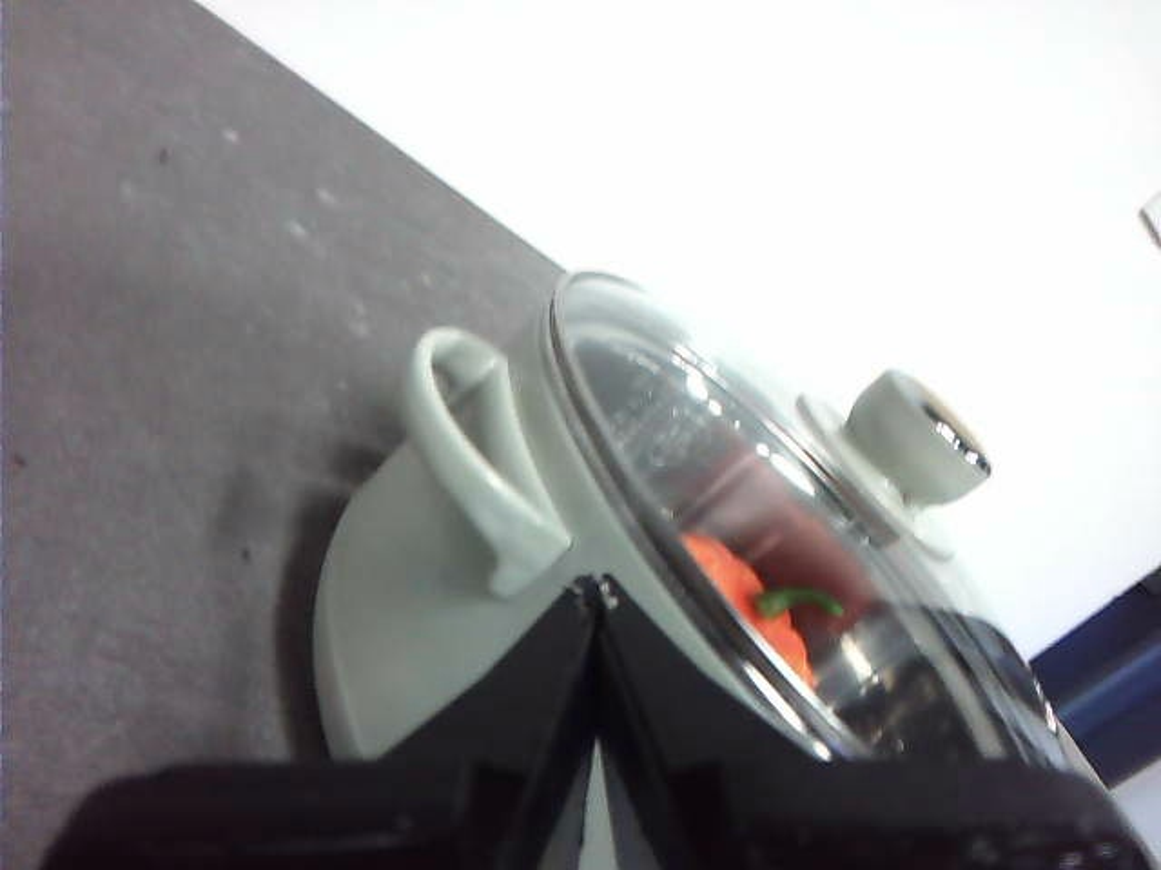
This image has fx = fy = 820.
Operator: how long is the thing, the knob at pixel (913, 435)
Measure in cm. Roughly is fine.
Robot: Approximately 5 centimetres.
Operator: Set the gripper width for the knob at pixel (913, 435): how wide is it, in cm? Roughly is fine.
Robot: Approximately 3 centimetres.
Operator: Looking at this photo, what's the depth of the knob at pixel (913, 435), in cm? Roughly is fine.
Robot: Approximately 26 centimetres.
